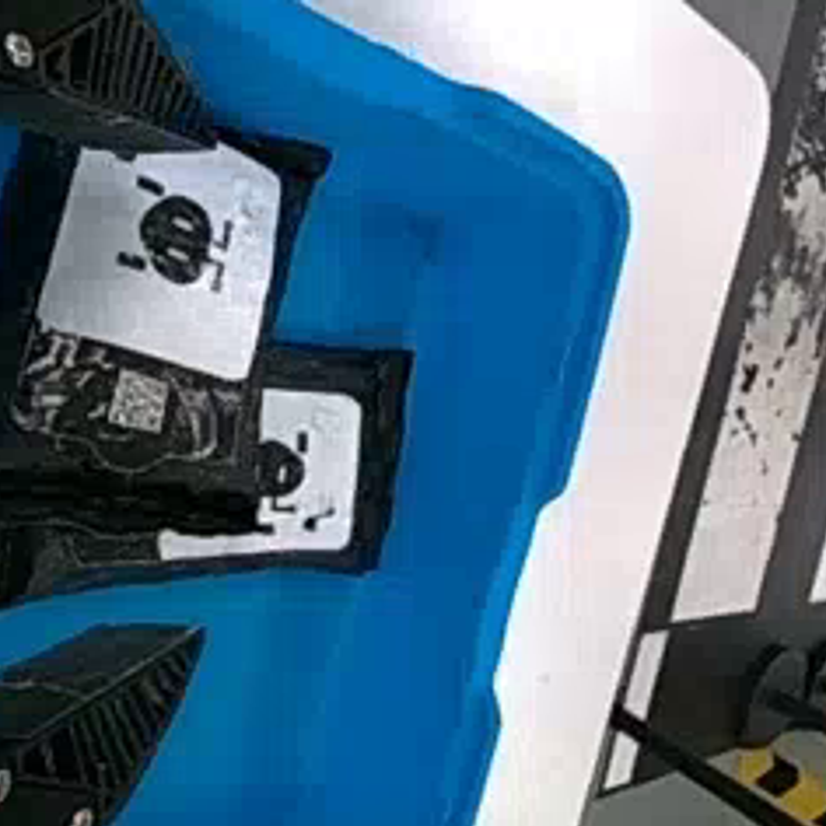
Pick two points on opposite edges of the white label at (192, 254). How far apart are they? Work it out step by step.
Physical size ≈ 5.5 cm
Endpoints: (66, 219), (271, 276)
Apparent size = √((271 − 66)² + (276 − 219)²) = 213 px
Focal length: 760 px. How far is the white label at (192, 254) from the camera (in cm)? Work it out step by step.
Depth = focal length × physical size ÷ apparent size = 760 × 5.5 ÷ 213 = 19.6 cm
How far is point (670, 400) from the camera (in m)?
0.428
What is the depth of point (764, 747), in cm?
232.9
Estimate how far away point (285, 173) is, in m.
0.222
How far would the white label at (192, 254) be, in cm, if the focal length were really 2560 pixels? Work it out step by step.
Depth = focal length × physical size ÷ apparent size = 2560 × 5.5 ÷ 213 = 66.1 cm
